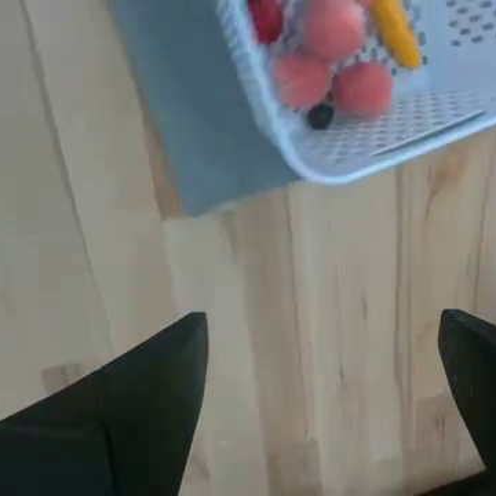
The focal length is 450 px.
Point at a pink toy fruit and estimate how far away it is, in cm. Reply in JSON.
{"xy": [361, 87], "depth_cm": 24.3}
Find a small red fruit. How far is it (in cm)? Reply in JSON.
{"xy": [270, 21], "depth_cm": 23.1}
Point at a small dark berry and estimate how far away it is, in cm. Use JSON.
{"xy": [318, 117], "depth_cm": 25.9}
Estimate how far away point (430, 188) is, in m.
0.312
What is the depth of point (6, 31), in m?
0.215
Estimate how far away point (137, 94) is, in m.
0.240
